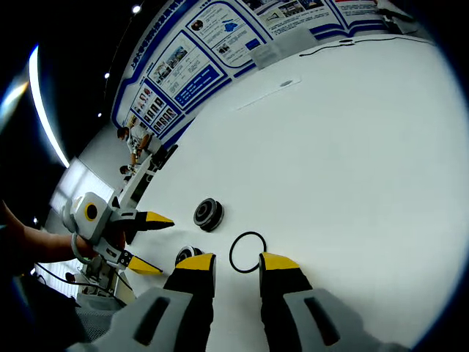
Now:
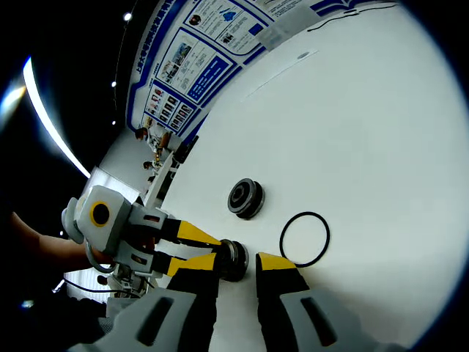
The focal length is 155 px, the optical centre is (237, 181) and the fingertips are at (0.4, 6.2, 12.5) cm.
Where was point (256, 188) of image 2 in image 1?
[217, 208]
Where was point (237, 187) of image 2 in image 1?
[202, 204]
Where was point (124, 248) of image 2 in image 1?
[103, 242]
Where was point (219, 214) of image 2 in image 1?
[186, 224]
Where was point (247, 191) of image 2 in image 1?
[209, 209]
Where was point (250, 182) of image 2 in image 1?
[213, 202]
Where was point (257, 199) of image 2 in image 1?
[217, 216]
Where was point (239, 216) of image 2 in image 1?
[201, 228]
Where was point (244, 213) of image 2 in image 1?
[205, 227]
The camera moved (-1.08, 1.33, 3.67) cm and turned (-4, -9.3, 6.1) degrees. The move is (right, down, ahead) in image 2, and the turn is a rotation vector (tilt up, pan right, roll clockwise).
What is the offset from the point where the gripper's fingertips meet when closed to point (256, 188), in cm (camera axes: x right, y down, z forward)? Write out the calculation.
Same point in image 1: (217, 208)
Lens distortion: too large to triangulate
Depth ≈ 15.7 cm
Right of the camera = (x - centre x) × depth / focal length = (256 - 237) × 15.7 / 155 = 1.9 cm
Down from the camera = (y - centre y) × depth / focal length = (188 - 181) × 15.7 / 155 = 0.7 cm
From the fingertips = (right, down, depth) - fingertips = (1.9, 0.7, 15.7) - (0.4, 6.2, 12.5) = (1.5, -5.5, 3.2) cm
Between the fingers? no
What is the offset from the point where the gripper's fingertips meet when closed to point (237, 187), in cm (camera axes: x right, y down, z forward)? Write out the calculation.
Same point in image 1: (202, 204)
Lens distortion: small
Without the rotation = (202, 204) rotated by (4, 9.3, -6.1) degrees = (230, 195)
Disparity in y = 195 - 187 = 8 px, too small to triangulate
Depth ≈ 17.4 cm
Right of the camera = (x - centre x) × depth / focal length = (237 - 237) × 17.4 / 155 = 0.0 cm
Down from the camera = (y - centre y) × depth / focal length = (187 - 181) × 17.4 / 155 = 0.7 cm
From the fingertips = (right, down, depth) - fingertips = (0.0, 0.7, 17.4) - (0.4, 6.2, 12.5) = (-0.4, -5.5, 4.9) cm
Between the fingers? no
